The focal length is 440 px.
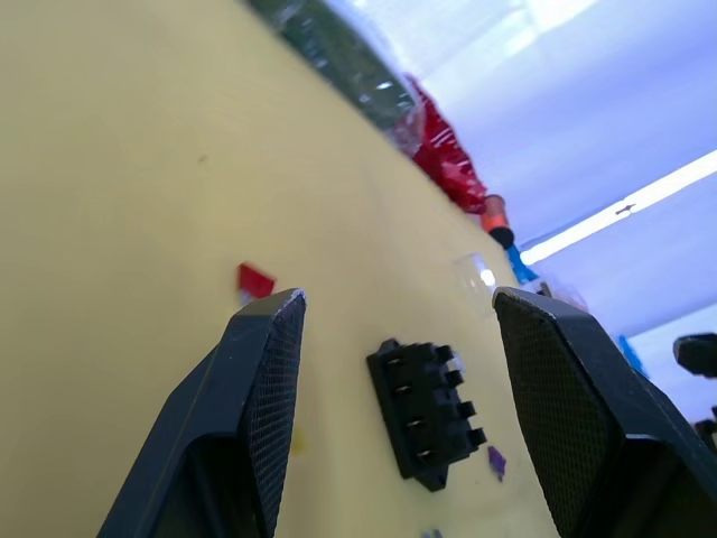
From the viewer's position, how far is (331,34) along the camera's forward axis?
0.42 metres

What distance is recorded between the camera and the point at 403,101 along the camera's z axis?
51.2cm

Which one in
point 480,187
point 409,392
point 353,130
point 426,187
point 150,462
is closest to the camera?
point 150,462

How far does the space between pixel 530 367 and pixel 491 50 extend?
0.96m

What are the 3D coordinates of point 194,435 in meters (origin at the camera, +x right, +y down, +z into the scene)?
(-0.021, 0.022, 0.056)

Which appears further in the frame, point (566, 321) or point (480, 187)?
point (480, 187)

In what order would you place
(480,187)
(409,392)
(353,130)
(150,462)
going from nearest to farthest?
(150,462) < (409,392) < (353,130) < (480,187)

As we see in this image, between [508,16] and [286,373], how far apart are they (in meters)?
0.96

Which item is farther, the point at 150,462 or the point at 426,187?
the point at 426,187

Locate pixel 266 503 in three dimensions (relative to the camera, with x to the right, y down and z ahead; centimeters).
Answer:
(-1.4, 3.7, 6.6)

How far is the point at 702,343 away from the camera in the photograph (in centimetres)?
29.0

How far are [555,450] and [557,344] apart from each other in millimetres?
17

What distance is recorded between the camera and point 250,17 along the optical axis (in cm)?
37.8

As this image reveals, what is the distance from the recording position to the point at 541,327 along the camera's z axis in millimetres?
75

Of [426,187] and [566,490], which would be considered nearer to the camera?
[566,490]

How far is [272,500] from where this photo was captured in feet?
0.23

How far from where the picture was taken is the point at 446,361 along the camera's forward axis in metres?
0.25

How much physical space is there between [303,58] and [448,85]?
0.59 m

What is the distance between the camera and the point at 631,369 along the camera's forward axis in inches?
2.47

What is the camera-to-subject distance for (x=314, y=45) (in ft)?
1.38

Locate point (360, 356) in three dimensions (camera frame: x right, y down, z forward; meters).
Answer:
(0.002, 0.052, 0.245)

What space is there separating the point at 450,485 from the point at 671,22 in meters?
1.11

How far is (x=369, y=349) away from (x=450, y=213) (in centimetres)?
38.6
